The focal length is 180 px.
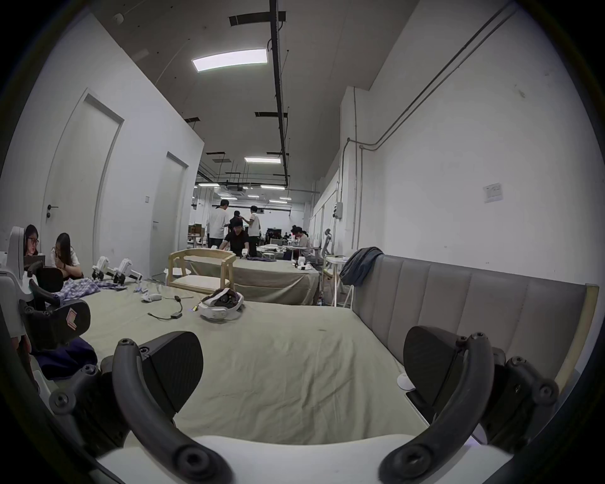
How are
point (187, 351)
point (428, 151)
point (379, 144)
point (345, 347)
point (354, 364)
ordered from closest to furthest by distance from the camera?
1. point (187, 351)
2. point (354, 364)
3. point (345, 347)
4. point (428, 151)
5. point (379, 144)

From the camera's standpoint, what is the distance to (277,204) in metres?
7.558

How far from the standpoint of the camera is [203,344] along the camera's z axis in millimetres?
523

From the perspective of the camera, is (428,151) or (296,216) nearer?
(428,151)

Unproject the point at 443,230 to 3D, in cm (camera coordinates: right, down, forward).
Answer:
(167.8, -14.3, 171.0)

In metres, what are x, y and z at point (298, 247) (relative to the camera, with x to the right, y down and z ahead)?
(-0.091, 0.121, 4.311)

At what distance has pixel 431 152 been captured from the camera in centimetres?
183.5

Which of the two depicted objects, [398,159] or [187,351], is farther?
[398,159]

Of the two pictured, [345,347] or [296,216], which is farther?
[296,216]

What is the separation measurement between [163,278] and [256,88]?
5444mm

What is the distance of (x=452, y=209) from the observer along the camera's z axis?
5.091ft

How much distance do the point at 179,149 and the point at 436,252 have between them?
464.8cm

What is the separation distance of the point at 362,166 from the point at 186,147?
3942 mm

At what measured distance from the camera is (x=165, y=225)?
281.2 cm

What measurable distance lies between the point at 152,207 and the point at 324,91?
17.089ft

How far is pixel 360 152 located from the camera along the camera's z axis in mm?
3769

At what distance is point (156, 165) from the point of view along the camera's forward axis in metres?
2.193

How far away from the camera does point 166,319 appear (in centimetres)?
61.7

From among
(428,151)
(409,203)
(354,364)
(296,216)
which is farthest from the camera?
(296,216)

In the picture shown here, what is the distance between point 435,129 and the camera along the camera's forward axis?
1650 mm

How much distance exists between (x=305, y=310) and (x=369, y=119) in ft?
15.834

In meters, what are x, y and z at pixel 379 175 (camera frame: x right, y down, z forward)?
(1.687, -1.467, 3.512)

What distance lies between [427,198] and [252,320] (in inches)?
98.32
